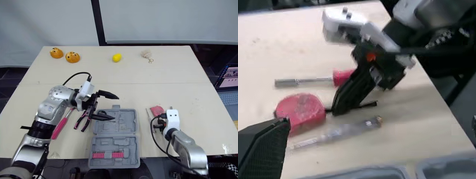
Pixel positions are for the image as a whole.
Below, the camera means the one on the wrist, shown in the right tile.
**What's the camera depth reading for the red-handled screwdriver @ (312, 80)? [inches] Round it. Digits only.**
17

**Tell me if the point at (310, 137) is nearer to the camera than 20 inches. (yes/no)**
yes

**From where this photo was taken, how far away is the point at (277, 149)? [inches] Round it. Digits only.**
4

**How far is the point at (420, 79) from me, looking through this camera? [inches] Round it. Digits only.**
17

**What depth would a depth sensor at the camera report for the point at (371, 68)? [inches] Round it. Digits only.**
13

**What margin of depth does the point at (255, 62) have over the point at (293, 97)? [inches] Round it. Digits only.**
5

